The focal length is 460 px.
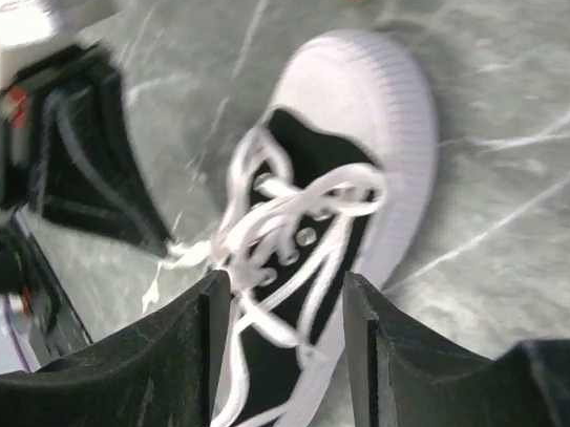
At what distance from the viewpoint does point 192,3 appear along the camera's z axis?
0.35 m

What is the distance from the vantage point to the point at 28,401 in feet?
0.15

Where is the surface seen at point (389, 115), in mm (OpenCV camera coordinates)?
(46, -43, 200)

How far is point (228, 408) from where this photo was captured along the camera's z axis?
0.713 feet

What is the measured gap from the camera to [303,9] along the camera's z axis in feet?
0.90

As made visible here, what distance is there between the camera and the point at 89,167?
25.6cm

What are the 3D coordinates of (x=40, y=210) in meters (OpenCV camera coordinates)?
(-0.148, -0.002, 0.281)

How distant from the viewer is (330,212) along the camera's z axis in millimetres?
217

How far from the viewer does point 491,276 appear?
20.8 cm

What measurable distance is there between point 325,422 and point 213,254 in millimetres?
133

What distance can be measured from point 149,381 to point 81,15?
0.18m

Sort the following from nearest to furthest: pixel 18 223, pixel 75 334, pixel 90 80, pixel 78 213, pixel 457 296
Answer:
pixel 457 296 < pixel 90 80 < pixel 78 213 < pixel 75 334 < pixel 18 223

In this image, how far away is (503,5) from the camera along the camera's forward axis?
0.20 m

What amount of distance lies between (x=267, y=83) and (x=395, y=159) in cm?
12.9

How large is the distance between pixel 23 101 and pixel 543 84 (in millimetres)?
235

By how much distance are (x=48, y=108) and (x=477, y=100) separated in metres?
0.21

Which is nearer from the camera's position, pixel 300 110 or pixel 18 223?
pixel 300 110

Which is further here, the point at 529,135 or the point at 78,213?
the point at 78,213

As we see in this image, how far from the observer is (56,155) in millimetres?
256

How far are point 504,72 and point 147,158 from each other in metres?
0.29

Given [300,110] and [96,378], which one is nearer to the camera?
[96,378]

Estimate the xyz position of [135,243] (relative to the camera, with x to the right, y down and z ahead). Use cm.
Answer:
(-9.7, 2.0, 29.9)

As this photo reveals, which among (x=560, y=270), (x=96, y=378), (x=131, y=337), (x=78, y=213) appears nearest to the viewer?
(x=96, y=378)
